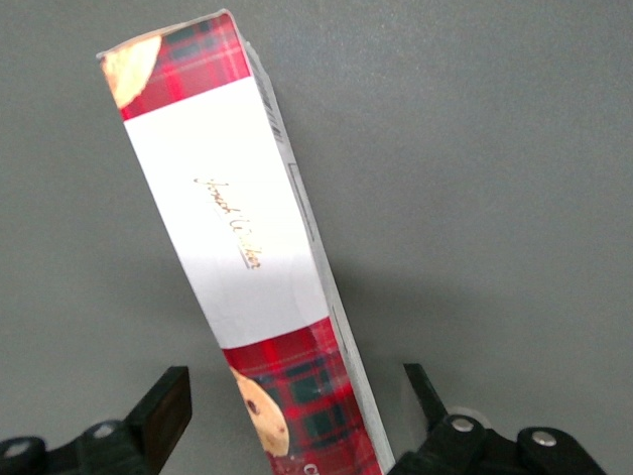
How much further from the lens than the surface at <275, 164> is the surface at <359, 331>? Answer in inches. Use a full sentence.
Depth-wise, the surface at <359, 331> exceeds the surface at <275, 164> by 3.8 inches.

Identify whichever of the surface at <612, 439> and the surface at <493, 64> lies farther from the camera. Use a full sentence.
Depth comparison of the surface at <612, 439> and the surface at <493, 64>: the farther is the surface at <612, 439>.

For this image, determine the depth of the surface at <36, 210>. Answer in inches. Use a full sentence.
The estimated depth of the surface at <36, 210> from the camera is 8.2 inches.

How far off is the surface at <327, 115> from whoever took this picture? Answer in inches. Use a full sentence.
Along the camera's viewing axis, the surface at <327, 115> is 7.6 inches out.

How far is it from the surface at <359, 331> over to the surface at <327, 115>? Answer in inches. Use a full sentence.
Measured in 3D, the distance from the surface at <359, 331> to the surface at <327, 115> is 4.5 inches.

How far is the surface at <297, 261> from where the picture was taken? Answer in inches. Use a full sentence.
Measured from the camera, the surface at <297, 261> is 4.8 inches away.

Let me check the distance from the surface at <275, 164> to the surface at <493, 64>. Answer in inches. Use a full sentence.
Measured in 3D, the distance from the surface at <275, 164> to the surface at <493, 64> is 5.2 inches.

